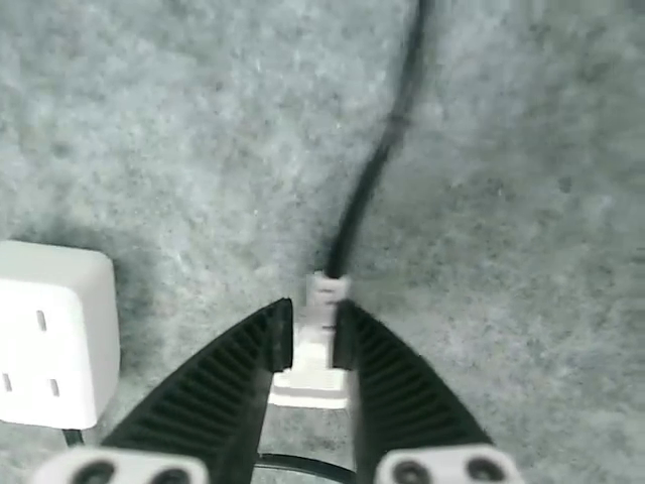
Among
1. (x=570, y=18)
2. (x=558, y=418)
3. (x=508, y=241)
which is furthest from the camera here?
(x=558, y=418)

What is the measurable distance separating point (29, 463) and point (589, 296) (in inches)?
7.66

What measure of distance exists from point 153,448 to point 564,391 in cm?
12.1

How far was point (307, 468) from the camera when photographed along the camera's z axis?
160 mm

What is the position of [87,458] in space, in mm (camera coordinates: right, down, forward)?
(-36, 35, 72)

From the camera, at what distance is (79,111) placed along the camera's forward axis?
0.338 feet

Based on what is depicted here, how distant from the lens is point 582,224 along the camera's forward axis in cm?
11.3

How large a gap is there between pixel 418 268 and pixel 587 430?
86 mm

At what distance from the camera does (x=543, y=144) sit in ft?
0.34

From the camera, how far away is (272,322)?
0.375 ft

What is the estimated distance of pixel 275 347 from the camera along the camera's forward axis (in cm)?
11.1

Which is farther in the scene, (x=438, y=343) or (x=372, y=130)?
(x=438, y=343)

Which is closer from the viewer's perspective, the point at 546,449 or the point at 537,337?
the point at 537,337

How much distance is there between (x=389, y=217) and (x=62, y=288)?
0.08 metres

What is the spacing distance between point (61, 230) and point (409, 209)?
8.8 centimetres

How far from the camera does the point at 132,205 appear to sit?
0.11 m

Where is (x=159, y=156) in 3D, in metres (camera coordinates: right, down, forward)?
(-0.037, -0.019, 0.107)

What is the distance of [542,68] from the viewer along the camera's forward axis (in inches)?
3.77

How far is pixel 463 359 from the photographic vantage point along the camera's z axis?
0.442ft

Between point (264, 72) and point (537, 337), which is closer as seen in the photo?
point (264, 72)

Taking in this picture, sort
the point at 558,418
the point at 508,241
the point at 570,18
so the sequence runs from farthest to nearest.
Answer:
the point at 558,418, the point at 508,241, the point at 570,18

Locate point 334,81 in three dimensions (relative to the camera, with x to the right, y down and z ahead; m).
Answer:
(0.004, -0.033, 0.098)

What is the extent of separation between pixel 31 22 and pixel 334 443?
14.4 centimetres
